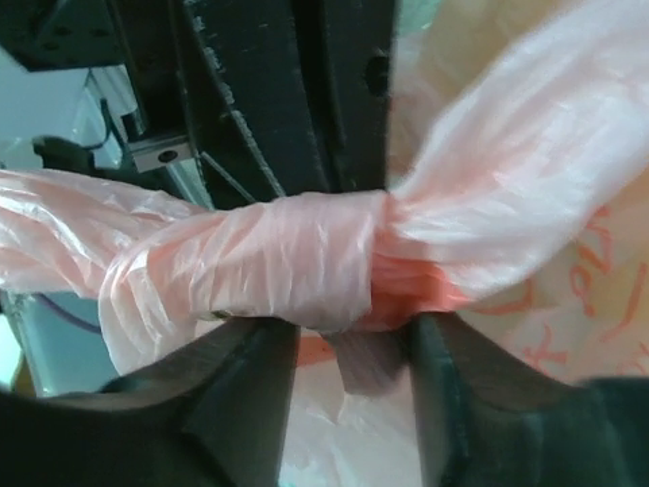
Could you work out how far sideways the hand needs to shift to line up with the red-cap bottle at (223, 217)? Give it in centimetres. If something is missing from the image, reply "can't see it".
can't see it

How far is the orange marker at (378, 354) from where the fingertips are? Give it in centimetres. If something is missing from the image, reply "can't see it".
can't see it

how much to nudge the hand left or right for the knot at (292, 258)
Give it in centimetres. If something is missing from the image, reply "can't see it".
left 1.1cm

